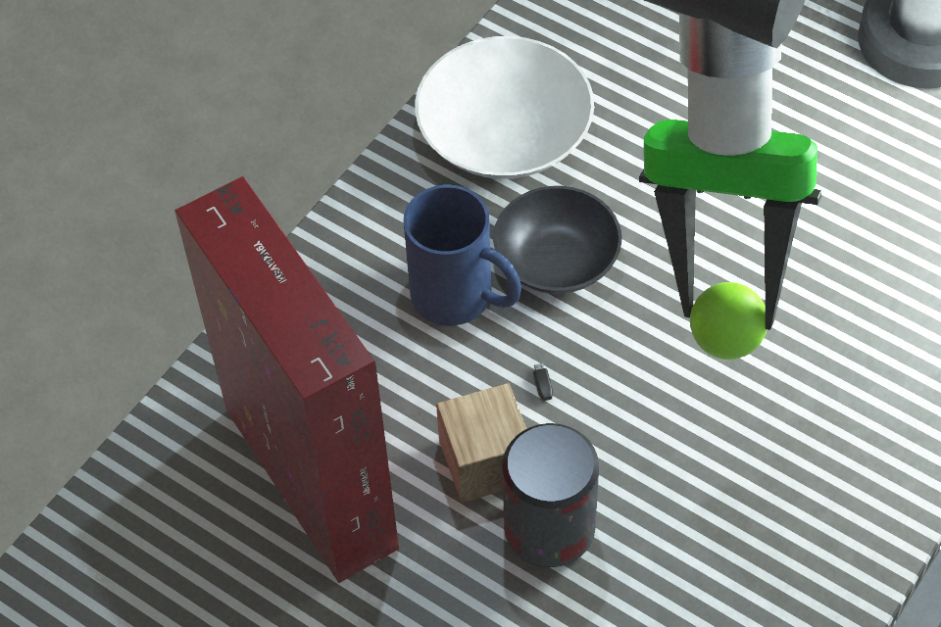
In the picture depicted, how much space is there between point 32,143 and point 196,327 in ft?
1.351

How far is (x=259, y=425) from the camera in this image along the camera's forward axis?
1529mm

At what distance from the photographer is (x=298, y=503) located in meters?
1.540

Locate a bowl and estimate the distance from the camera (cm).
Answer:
(504, 107), 181.2 cm

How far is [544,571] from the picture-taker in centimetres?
155.5

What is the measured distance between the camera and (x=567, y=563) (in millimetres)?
1552

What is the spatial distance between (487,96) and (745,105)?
1.774 feet

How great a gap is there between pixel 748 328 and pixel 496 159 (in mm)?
436

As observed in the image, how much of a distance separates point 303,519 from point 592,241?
0.372m

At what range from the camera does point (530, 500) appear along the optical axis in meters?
1.469

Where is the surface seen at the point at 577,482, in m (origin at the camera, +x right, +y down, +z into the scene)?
(0.081, 0.128, 1.474)

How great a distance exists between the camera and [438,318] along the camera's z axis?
1.679 metres

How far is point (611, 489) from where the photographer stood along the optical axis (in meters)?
1.594

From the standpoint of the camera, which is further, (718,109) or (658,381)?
(658,381)

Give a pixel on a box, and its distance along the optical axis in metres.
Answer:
(292, 376), 1.323 metres

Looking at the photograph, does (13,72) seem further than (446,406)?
Yes

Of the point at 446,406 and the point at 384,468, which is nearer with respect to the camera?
the point at 384,468

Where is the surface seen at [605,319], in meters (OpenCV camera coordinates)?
(0.117, 0.006, 1.685)

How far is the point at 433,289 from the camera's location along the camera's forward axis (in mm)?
1643
